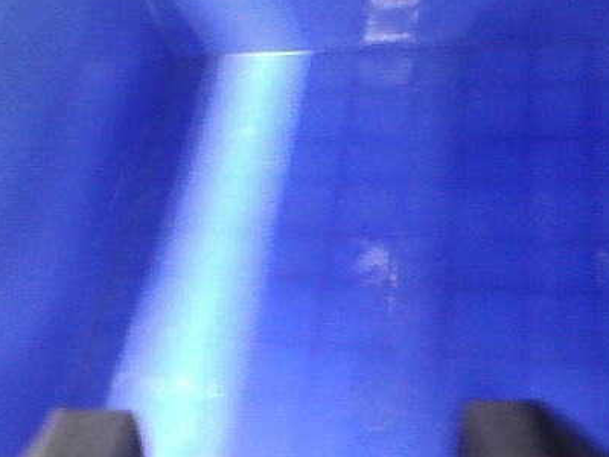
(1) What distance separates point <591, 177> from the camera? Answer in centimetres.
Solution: 38.4
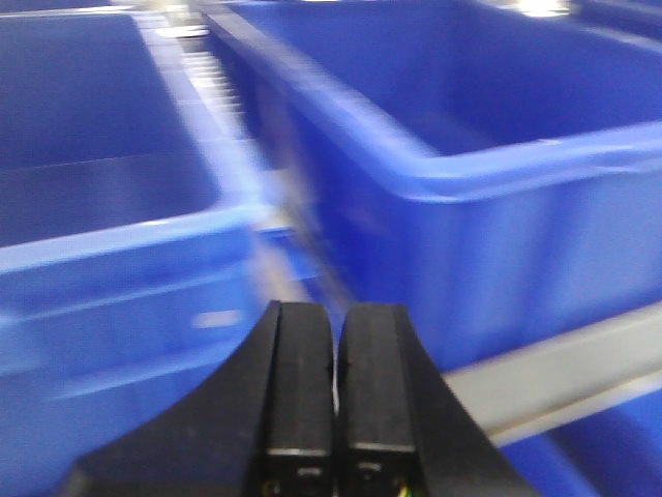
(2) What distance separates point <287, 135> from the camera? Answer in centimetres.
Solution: 45.6
